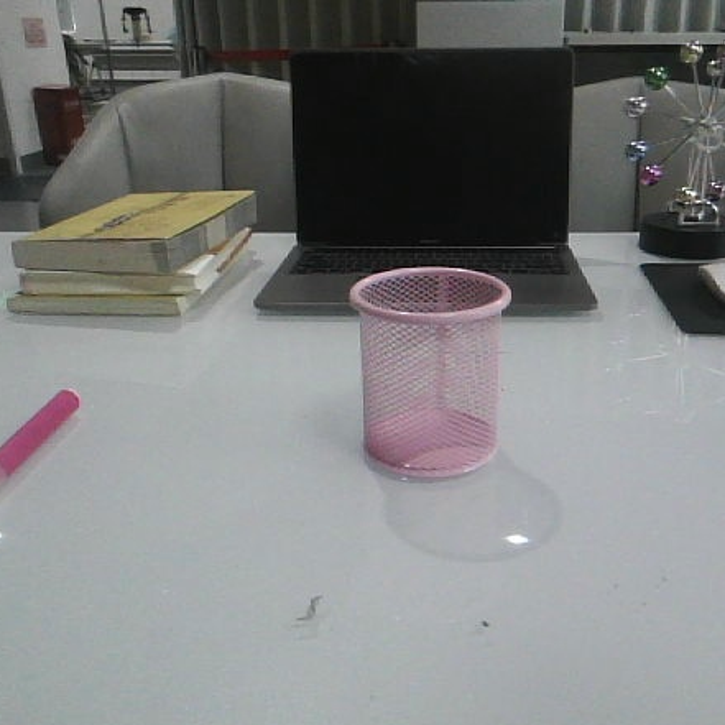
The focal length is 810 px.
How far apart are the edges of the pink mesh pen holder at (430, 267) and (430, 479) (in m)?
0.130
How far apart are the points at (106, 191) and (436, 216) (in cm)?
56.8
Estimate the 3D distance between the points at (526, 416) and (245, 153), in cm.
89.1
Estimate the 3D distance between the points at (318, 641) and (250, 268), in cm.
59.6
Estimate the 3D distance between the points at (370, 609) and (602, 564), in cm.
11.3
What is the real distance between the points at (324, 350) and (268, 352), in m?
0.044
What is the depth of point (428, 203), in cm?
88.7
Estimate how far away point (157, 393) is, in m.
0.570
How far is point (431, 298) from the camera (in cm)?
49.5
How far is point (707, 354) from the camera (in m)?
0.630
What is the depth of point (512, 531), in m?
0.414
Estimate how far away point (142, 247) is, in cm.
69.1
